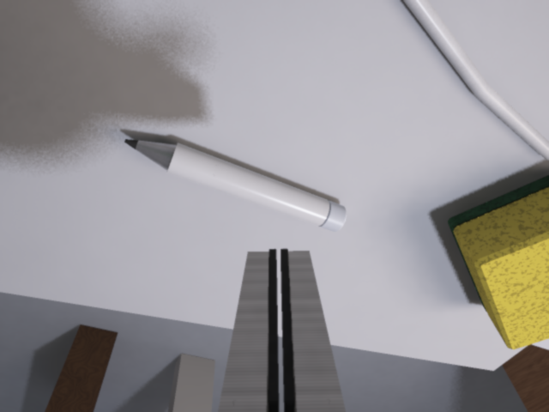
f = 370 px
Operator: Which is closer to where the photo was taken from, the spot at pixel (x=401, y=218) or the marker at (x=243, y=184)? Return JSON.
Robot: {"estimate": "marker at (x=243, y=184)"}
Operator: What is the true 3D distance from the spot at pixel (x=334, y=276) to the marker at (x=243, y=184) (m)? Roughly is fine. Return JSON.
Robot: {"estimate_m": 0.09}
Operator: Depth estimate for the spot at pixel (x=372, y=218), please. Use m. Roughly is fine. Return JSON.
Robot: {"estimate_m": 0.19}
Operator: What depth does the camera see the spot at pixel (x=434, y=18) at (m)? Roughly is fine. Return JSON.
Robot: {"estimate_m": 0.13}
Operator: Depth estimate for the sponge at (x=510, y=260), please. Use m. Roughly is fine. Return JSON.
Robot: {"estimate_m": 0.17}
